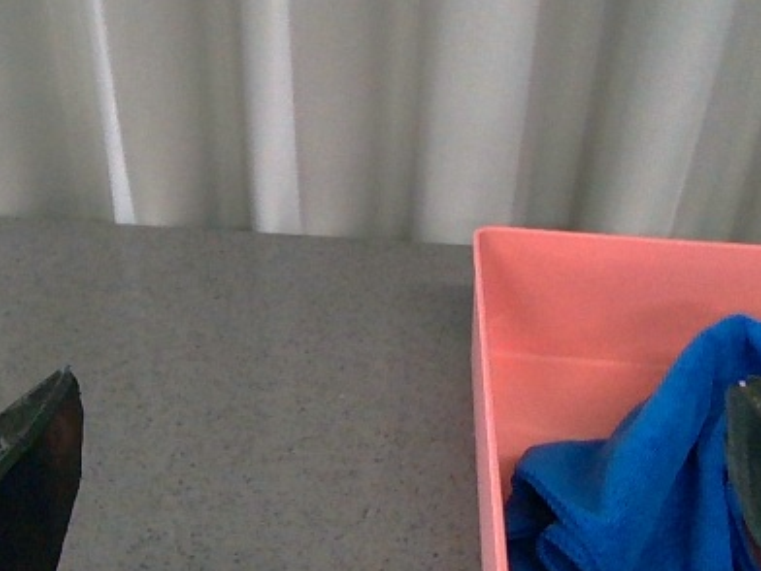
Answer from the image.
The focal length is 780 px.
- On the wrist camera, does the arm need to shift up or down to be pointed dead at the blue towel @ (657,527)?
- Down
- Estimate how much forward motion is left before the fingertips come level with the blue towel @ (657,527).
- 191 millimetres
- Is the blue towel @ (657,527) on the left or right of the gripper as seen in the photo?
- Right
